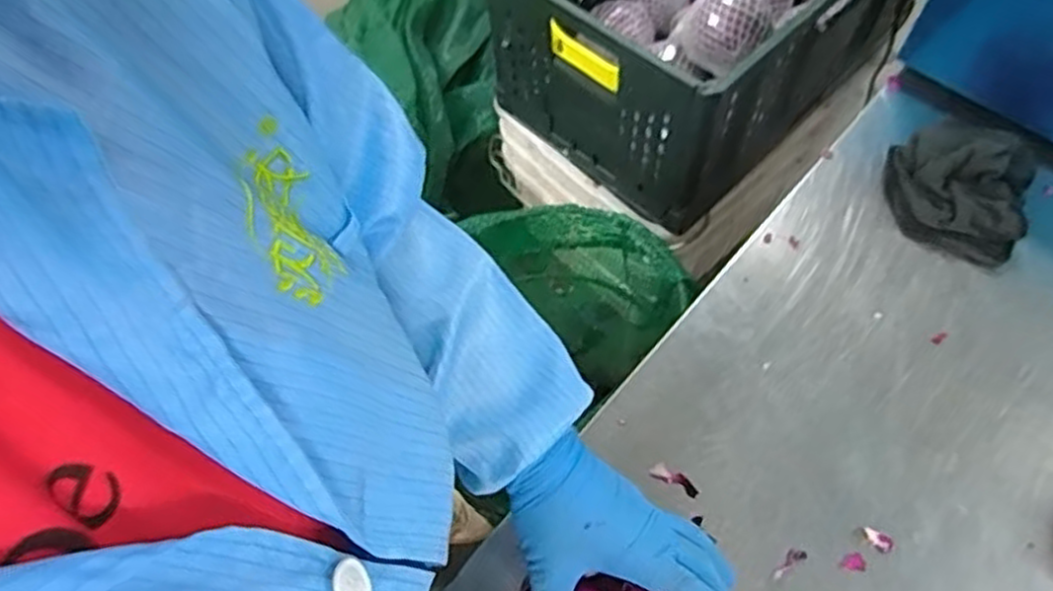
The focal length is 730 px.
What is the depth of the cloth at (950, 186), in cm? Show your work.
Endpoints: (882, 176), (1035, 176)
Actual size ~ 14.8 cm
Size in pixels = 1035 - 882 = 153 px
Distance = focal length * actual size / size in pixels = 730 * 14.8 / 153 = 70.6 cm
